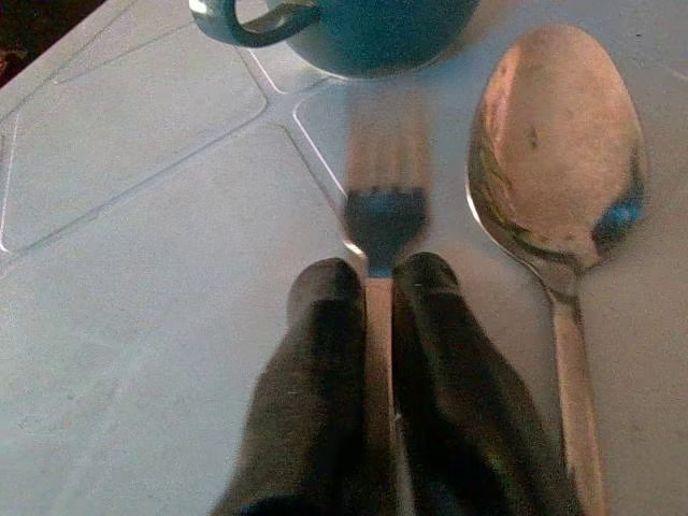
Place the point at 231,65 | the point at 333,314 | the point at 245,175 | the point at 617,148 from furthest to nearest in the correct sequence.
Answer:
the point at 231,65 → the point at 245,175 → the point at 617,148 → the point at 333,314

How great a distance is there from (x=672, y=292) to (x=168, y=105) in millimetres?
170

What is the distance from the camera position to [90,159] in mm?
157

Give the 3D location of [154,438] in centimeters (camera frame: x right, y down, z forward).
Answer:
(-4.2, 4.0, 9.5)

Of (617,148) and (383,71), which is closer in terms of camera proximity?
(617,148)

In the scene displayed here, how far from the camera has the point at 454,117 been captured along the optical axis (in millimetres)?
134

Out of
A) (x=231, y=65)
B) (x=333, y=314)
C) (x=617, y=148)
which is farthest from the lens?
(x=231, y=65)

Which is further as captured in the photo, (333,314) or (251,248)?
(251,248)

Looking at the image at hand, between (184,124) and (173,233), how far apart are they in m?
0.052

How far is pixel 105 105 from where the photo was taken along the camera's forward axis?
177 mm

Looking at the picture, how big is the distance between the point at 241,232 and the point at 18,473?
2.92 inches

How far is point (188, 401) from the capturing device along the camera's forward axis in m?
0.098

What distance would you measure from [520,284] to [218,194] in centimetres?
9.0

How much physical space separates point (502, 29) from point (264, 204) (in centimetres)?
10.8

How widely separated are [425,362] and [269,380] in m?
0.025

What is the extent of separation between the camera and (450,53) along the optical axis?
6.01 inches

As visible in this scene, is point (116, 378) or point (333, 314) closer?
point (333, 314)

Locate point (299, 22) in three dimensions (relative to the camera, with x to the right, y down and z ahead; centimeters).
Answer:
(-1.3, -6.6, 12.4)

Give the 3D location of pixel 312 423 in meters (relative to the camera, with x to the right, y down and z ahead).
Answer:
(-0.004, 0.023, 0.057)

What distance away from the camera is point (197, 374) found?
0.101 metres

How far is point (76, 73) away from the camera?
0.199 metres

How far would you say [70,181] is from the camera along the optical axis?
153 millimetres

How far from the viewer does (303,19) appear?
0.407 ft
